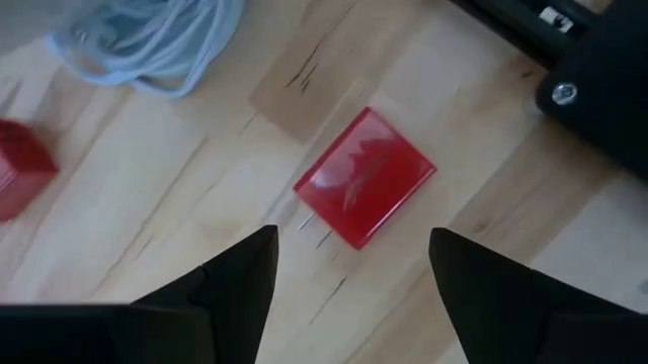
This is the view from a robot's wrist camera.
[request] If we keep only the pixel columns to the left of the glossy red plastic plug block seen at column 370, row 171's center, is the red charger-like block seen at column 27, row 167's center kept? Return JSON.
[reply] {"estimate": "yes"}
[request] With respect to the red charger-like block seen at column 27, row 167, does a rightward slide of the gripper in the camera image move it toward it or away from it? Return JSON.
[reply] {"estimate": "away from it"}
